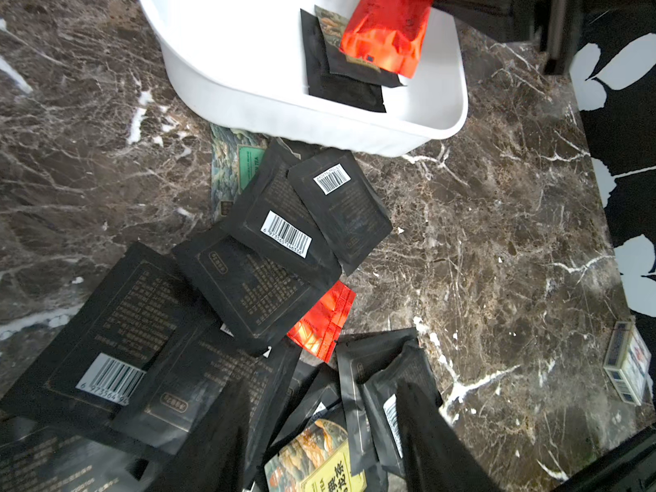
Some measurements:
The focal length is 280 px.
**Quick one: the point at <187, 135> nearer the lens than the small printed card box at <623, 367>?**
yes

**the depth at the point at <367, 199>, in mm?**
about 244 millimetres

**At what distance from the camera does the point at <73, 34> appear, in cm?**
about 17.3 centimetres

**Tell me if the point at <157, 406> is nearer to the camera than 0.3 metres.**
yes

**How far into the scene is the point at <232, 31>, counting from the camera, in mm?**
about 218 millimetres

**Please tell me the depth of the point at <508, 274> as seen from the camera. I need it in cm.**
about 32.6 centimetres

